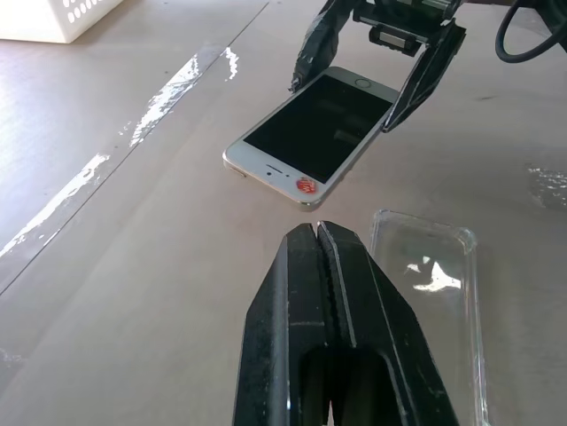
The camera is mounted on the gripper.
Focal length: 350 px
Input: Is pixel (66, 79) set back farther from the camera than pixel (56, 226)? True or false?
Output: True
Input: Check whether the distance from the camera to pixel (30, 192) is below 10 centimeters. True or false?
Output: False
Input: Tell me how far it is between pixel (155, 106) and pixel (56, 226). Use centimetres.
Output: Approximately 13.4 centimeters.
Input: What depth would a depth sensor at the camera report for pixel (101, 395)? Use centimetres.
Output: It's about 14.9 centimeters away.
